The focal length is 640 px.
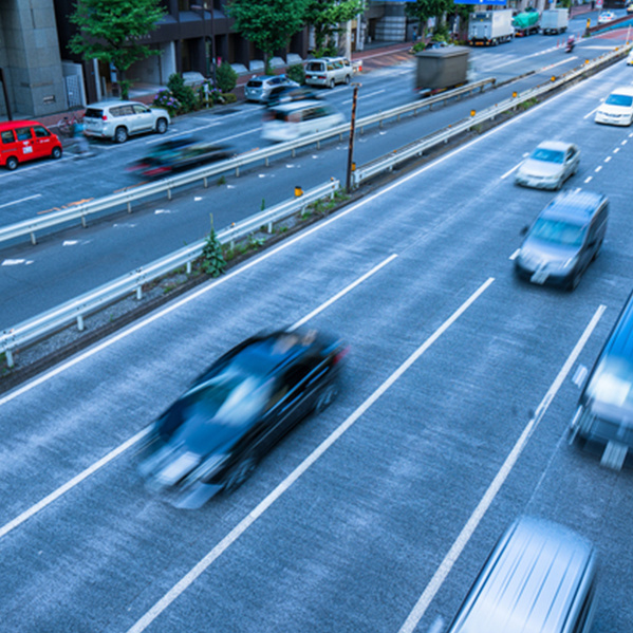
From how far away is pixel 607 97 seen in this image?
3884 centimetres

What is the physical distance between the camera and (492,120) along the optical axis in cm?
3535

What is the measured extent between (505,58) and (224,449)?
62713 mm

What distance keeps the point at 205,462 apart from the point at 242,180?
61.3 ft

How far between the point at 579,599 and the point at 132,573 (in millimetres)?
5581

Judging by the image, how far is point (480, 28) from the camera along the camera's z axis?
231 ft

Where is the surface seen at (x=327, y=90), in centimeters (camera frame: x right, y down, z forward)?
(76, -1634, 4629)

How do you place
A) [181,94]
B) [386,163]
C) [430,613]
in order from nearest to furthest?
1. [430,613]
2. [386,163]
3. [181,94]

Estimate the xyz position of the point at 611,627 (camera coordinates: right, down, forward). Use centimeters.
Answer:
(367, 387, 797)

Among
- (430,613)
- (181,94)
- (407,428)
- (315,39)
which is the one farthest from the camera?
(315,39)

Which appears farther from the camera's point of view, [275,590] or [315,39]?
[315,39]

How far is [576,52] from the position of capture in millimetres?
66565

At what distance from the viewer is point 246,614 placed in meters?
8.07

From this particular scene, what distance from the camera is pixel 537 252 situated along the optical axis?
54.0 ft

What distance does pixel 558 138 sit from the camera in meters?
31.3

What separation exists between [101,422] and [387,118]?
29.4 metres

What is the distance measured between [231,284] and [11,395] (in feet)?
20.6

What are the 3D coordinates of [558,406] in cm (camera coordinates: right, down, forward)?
(458, 170, 1212)

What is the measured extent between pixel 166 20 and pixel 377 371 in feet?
127

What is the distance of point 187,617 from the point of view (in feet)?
26.3

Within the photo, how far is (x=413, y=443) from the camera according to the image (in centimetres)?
1111

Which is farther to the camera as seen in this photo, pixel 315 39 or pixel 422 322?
pixel 315 39
